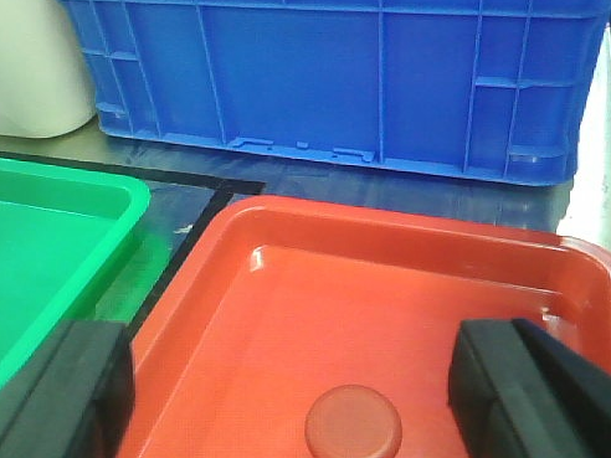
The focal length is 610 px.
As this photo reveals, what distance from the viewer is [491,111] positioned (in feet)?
1.413

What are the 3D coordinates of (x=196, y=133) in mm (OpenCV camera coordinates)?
(-96, -85, 537)

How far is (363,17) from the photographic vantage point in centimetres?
41.5

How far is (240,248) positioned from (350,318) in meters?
0.093

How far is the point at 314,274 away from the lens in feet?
1.351

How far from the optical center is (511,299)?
383mm

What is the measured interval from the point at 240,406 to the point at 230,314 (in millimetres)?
67

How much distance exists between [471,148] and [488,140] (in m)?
0.014

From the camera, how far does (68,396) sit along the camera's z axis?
0.088 metres

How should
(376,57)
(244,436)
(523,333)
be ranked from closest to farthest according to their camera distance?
(523,333)
(244,436)
(376,57)

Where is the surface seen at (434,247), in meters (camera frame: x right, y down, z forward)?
(0.082, 0.012, 0.396)

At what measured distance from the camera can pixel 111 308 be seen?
1.341 ft

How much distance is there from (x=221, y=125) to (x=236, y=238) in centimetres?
13.6

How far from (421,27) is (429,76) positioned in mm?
36

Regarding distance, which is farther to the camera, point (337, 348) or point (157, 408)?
point (337, 348)

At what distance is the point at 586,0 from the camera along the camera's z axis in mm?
364

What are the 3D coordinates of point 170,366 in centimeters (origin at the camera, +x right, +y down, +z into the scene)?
(-7.7, 7.9, 35.4)

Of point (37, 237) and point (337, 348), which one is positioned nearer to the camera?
point (337, 348)

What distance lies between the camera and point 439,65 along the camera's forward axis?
0.421m

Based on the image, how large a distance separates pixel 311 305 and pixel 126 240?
0.137 meters

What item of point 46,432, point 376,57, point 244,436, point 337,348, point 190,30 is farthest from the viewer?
point 190,30

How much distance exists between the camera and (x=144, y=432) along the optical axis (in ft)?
1.082

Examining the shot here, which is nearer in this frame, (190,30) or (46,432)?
(46,432)
